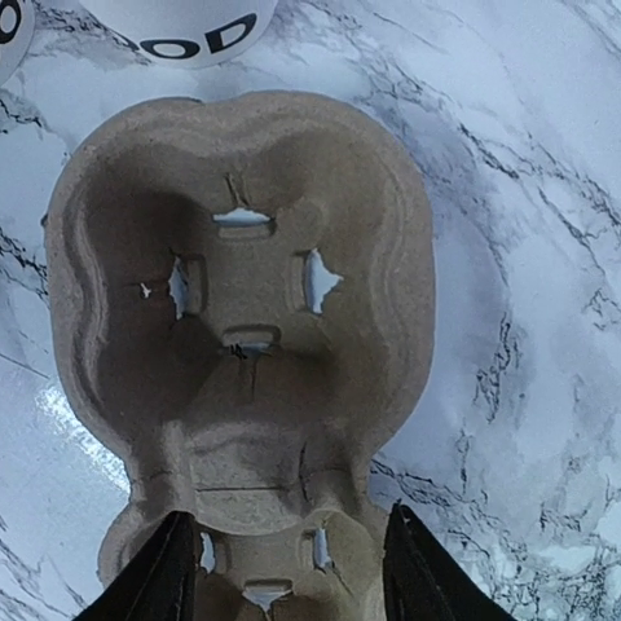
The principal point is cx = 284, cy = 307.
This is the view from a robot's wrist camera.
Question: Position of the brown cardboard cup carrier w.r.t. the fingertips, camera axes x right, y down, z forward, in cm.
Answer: (-1.1, -2.3, 3.0)

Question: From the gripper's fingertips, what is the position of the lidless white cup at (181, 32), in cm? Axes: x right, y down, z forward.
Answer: (-3.2, -13.3, 1.9)

